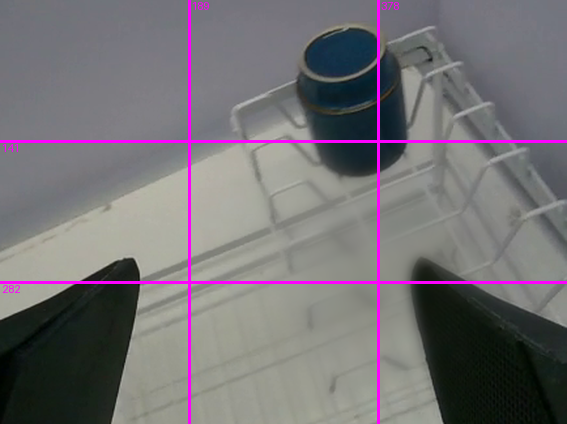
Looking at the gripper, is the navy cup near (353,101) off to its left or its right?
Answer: right
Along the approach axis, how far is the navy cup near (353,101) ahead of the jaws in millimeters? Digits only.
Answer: 145
